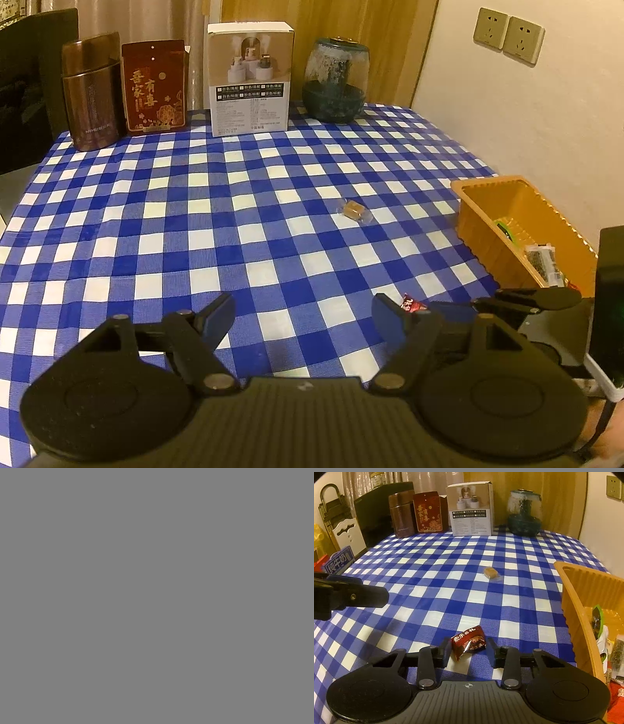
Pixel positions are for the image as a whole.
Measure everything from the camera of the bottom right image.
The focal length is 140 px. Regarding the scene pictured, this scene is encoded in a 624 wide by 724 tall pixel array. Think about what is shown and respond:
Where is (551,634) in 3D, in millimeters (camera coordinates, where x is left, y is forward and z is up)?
(-117, 176, -39)

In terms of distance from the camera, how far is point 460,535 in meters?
0.459

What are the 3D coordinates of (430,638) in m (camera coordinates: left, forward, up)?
(0.050, 0.187, -0.044)

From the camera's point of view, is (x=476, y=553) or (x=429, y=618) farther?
(x=476, y=553)

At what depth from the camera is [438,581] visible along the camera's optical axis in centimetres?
27.6

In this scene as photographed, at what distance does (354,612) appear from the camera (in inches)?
8.94

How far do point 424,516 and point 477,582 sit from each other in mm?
390

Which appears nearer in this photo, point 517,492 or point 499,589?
point 499,589

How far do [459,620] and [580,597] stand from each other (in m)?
0.210

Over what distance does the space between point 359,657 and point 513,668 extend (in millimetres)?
213

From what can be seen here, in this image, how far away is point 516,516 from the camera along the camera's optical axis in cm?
38.4

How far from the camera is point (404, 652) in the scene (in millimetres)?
83

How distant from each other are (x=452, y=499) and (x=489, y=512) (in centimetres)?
12.7

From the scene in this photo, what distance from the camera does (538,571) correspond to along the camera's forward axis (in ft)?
0.927

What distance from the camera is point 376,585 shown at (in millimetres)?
285

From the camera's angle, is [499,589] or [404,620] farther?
[499,589]

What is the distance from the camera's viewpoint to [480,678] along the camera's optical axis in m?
0.146
